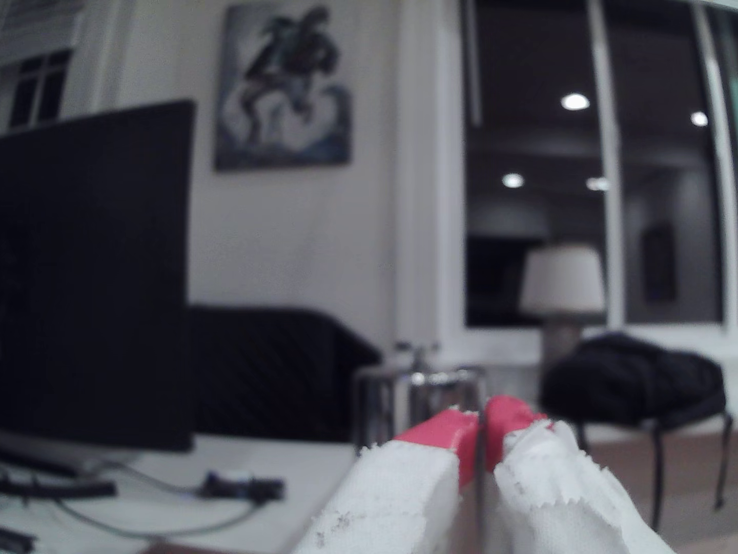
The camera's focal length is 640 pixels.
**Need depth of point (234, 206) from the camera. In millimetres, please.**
~1933 millimetres

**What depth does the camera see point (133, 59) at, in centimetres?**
~199.3 centimetres

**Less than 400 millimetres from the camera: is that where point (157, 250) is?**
no

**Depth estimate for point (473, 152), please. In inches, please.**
~75.3 inches

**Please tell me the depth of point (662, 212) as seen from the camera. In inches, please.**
~72.8 inches

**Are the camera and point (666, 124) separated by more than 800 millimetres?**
yes

